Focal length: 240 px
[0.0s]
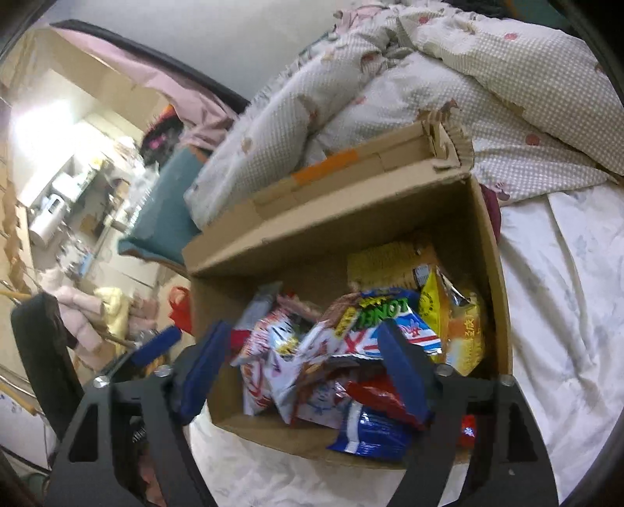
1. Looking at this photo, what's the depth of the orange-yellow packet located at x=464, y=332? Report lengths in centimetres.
Approximately 11.7 centimeters.
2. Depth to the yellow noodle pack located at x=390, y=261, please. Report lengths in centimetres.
Approximately 21.5 centimeters.
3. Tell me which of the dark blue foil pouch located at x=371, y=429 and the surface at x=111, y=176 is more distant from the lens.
The surface at x=111, y=176.
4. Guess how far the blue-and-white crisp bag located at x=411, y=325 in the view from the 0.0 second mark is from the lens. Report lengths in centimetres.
Approximately 12.7 centimeters.
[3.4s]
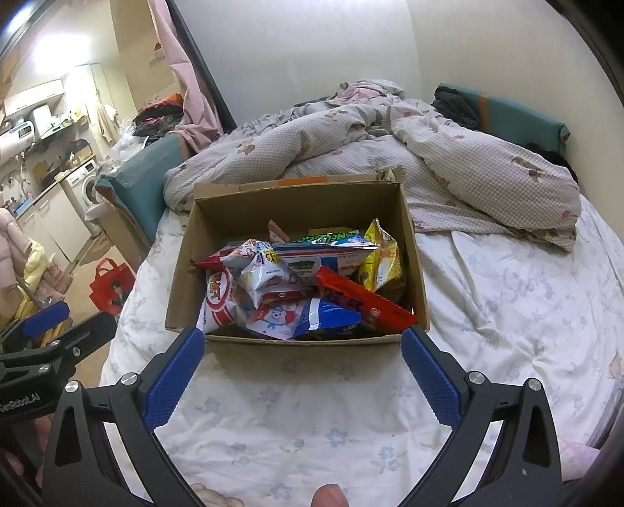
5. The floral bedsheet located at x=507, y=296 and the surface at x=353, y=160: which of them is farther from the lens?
The surface at x=353, y=160.
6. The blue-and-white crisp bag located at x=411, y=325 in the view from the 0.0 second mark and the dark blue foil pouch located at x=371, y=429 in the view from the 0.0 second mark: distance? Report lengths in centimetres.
Approximately 8.1 centimeters.
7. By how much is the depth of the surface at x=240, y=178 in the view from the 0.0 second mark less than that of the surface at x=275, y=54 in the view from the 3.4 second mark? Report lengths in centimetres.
70.5 centimeters.
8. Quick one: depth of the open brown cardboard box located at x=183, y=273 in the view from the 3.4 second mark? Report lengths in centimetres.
Approximately 28.0 centimeters.
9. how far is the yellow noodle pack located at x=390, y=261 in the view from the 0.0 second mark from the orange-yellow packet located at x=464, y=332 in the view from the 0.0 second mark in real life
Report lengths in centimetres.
Approximately 10.8 centimeters.
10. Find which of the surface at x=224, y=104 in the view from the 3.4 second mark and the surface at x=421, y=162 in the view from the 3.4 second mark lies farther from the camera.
The surface at x=224, y=104 in the view from the 3.4 second mark.
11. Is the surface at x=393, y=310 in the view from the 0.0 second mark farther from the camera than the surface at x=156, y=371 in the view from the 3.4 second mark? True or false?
True.
